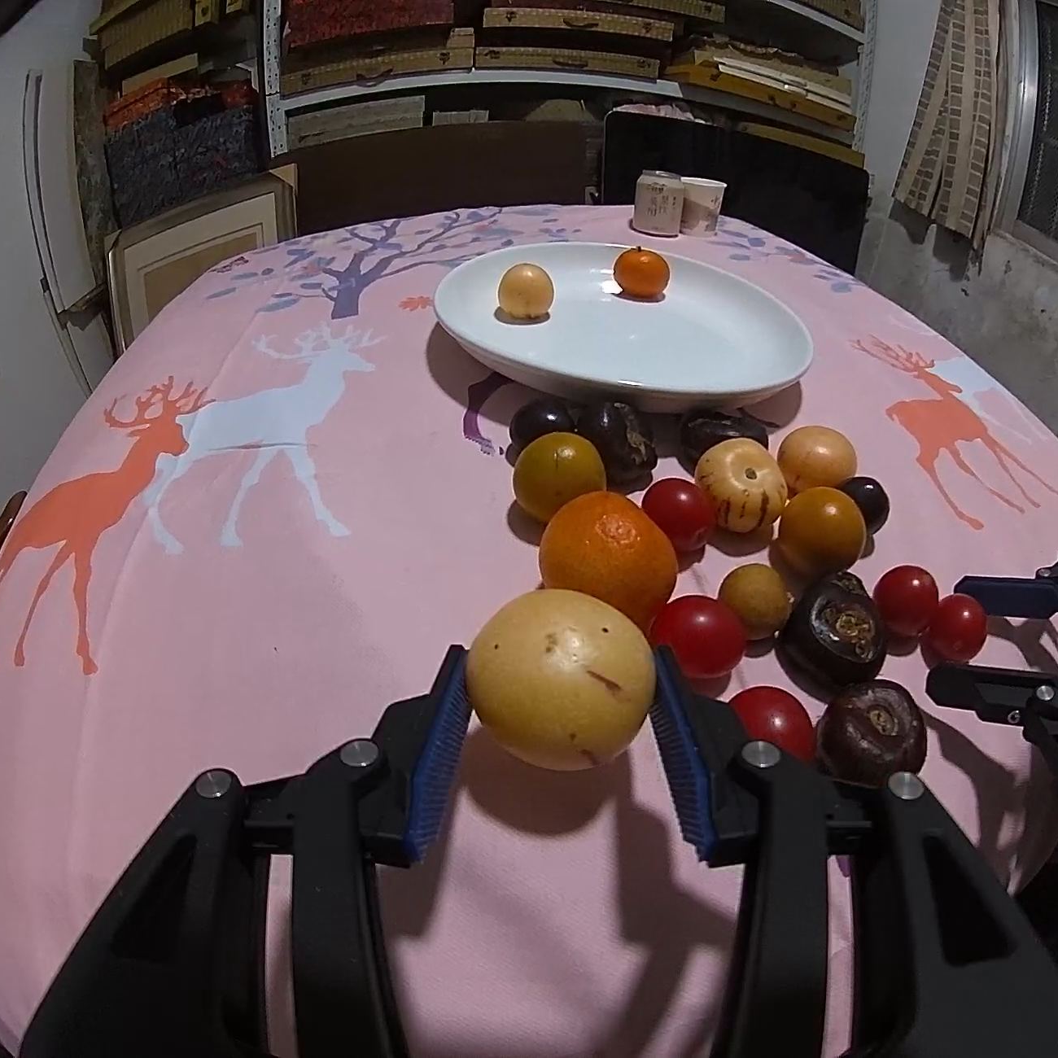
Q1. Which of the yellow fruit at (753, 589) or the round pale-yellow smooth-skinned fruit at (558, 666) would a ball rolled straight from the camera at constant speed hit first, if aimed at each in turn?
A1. the round pale-yellow smooth-skinned fruit

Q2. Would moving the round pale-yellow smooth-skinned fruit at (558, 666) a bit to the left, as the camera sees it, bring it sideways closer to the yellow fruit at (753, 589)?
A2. no

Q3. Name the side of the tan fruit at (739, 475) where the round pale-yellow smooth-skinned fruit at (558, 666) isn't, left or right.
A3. right

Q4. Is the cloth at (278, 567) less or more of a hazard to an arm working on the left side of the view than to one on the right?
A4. more

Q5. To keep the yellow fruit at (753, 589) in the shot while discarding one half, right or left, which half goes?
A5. left

